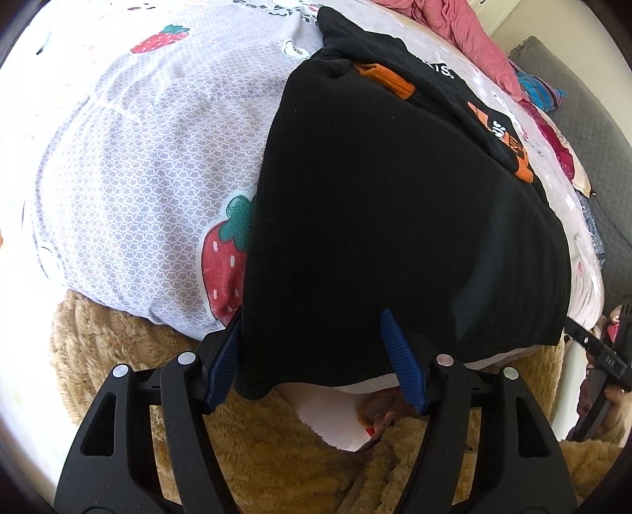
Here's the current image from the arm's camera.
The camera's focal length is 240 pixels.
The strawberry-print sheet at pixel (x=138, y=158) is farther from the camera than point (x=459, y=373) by 0.03 metres.
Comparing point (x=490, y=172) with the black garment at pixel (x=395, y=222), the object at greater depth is point (x=490, y=172).
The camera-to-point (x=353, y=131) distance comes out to 0.11 metres.
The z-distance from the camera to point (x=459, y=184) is 0.15 metres.
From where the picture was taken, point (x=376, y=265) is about 0.12 metres away.
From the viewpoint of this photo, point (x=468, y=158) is 0.16 metres away.
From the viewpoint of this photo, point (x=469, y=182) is 0.15 metres away.
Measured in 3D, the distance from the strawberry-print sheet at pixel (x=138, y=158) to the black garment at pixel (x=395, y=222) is 0.14 metres.
